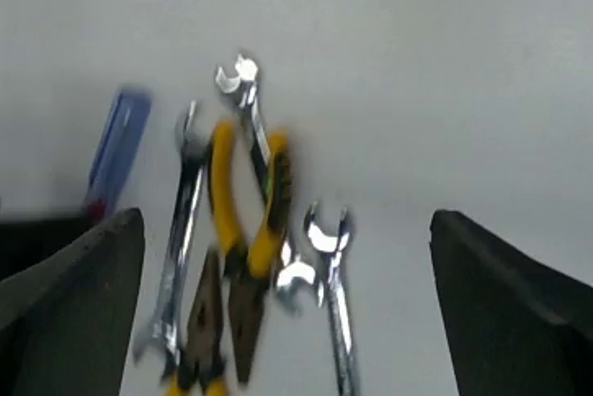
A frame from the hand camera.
Is the pliers located at (201, 364)'s pixel x-coordinate less than half the image width?
Yes

If a bug swapped left and right in a detector, which object would it wrongly call the right one, the pliers located at (201, 364) or the silver wrench located at (329, 246)?
The pliers

To get the small wrench located at (159, 333) sliding toward the silver wrench located at (329, 246), which side of it do I hit, left or right, camera view?
Left

If you slide a sheet of paper down over the printed photo from its top edge, which of the pliers located at (201, 364) or the silver wrench located at (329, 246) gets hidden first?
The silver wrench

